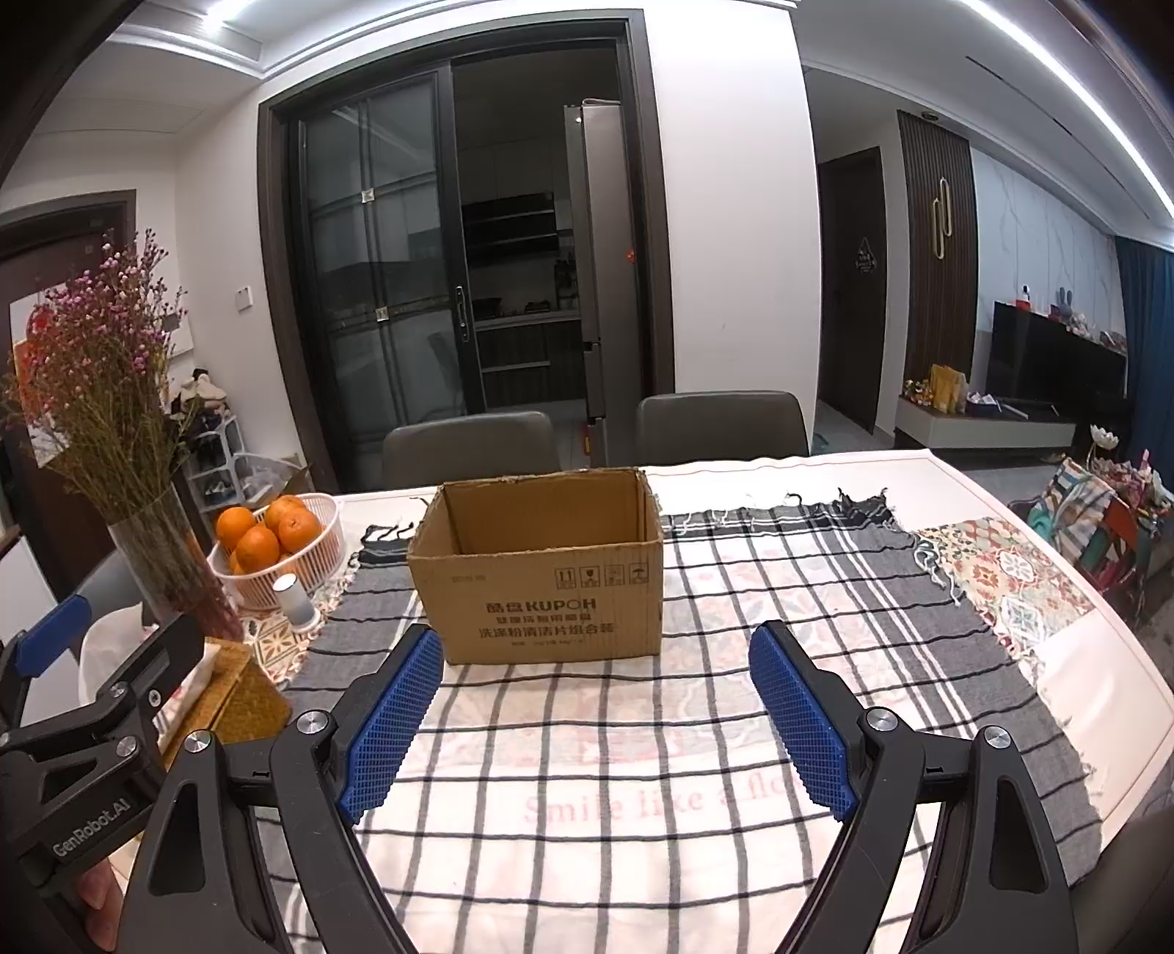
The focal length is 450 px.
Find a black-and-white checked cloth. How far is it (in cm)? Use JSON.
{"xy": [617, 806], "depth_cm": 31.0}
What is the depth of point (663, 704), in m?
0.400
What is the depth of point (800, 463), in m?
0.829
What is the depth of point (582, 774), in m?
0.340
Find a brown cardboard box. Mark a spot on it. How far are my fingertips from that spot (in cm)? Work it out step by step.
Where the fingertips would meet: at (597, 630), depth ≈ 12.9 cm
Brown cardboard box: at (548, 568), depth ≈ 38.7 cm
Forward = object depth - fingertip depth = 38.7 - 12.9 = 25.8 cm
Right of the fingertips ≈ -4.0 cm
Down from the fingertips ≈ 1.8 cm
Total distance = sqrt(forward^2 + right^2 + down^2) = sqrt(25.8^2 + (-4.0)^2 + 1.8^2) = 26.2 cm
